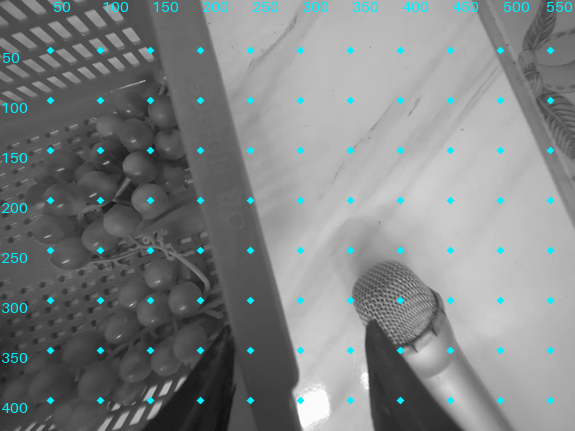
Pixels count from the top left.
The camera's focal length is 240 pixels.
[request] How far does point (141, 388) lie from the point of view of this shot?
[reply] 6.1 inches, roughly.
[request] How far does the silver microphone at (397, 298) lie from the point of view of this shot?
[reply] Approximately 5.3 inches.
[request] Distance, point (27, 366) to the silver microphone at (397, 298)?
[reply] That's roughly 9.2 inches.
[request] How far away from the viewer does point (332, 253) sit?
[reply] Depth: 7.1 inches.
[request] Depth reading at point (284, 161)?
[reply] I'd estimate 7.2 inches.
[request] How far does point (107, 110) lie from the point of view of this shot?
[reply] That's 6.9 inches.
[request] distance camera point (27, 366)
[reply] That's 6.4 inches.
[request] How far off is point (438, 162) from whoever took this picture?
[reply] 7.0 inches, roughly.
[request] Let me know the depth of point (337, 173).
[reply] Roughly 7.1 inches from the viewpoint.
